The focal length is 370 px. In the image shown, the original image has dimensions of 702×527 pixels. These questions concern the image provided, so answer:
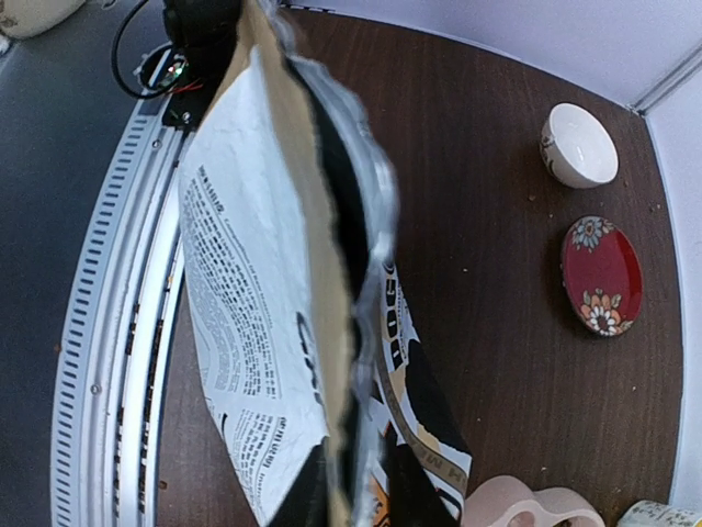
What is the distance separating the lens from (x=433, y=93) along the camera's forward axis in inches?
17.80

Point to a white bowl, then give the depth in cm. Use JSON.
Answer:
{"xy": [578, 144], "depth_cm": 43.4}

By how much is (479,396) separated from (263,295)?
12.25 inches

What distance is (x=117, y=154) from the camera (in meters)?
0.36

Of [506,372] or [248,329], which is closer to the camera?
[248,329]

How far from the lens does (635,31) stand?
16.56 inches

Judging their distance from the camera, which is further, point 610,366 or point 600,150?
point 600,150

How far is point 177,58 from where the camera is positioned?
0.41 m

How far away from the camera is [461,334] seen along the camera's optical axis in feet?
1.22

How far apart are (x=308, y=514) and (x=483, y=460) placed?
1.156 ft

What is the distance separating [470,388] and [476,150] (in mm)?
282

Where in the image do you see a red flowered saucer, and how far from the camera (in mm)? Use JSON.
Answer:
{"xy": [602, 273], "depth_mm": 413}

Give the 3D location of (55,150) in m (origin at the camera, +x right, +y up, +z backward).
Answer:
(-0.381, 0.139, -0.350)

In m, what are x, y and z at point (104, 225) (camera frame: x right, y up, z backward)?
(-0.274, 0.038, -0.340)

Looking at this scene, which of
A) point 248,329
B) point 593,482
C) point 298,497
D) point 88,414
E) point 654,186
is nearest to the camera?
point 298,497

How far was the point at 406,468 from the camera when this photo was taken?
0.07 m

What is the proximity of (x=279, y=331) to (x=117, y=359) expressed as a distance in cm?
29.4

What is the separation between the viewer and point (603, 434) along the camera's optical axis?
36.5cm

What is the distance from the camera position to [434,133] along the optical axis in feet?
1.42
